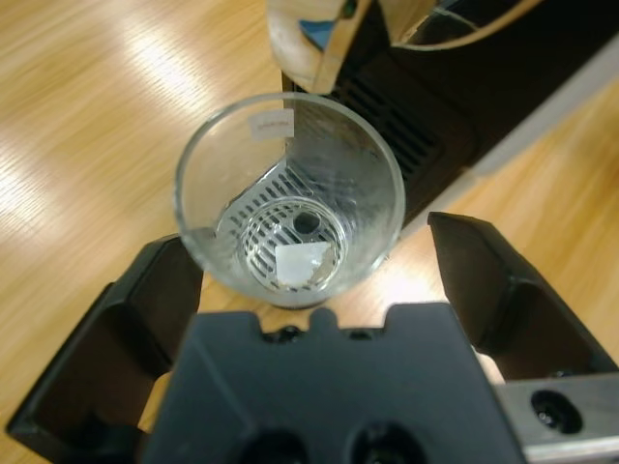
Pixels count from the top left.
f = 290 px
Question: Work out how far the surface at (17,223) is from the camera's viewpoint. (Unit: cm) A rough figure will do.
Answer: That's 18 centimetres.

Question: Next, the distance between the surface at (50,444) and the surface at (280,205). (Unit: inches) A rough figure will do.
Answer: Best guess: 5 inches.

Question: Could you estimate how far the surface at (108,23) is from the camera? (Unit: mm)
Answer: 231 millimetres, roughly.

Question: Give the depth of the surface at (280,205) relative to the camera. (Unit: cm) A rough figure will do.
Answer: I'd estimate 17 centimetres.

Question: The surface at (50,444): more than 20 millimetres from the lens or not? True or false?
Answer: true

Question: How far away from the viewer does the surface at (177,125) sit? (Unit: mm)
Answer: Close to 211 millimetres.

